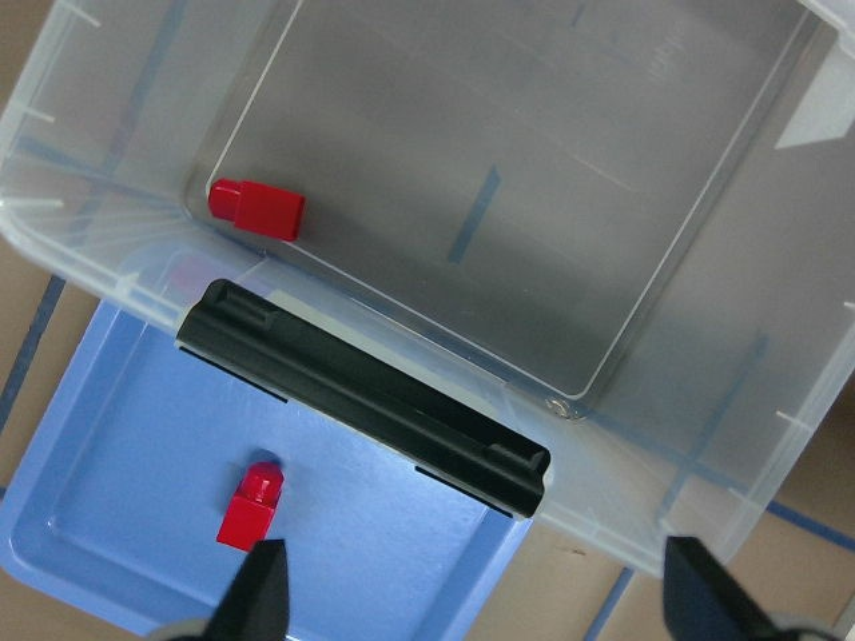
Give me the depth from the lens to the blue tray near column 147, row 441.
44.4 centimeters
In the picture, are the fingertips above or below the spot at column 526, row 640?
Above
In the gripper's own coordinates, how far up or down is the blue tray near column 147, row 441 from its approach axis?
5.7 centimeters down
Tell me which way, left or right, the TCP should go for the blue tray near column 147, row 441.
Left
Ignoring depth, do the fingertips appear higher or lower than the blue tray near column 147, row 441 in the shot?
Lower
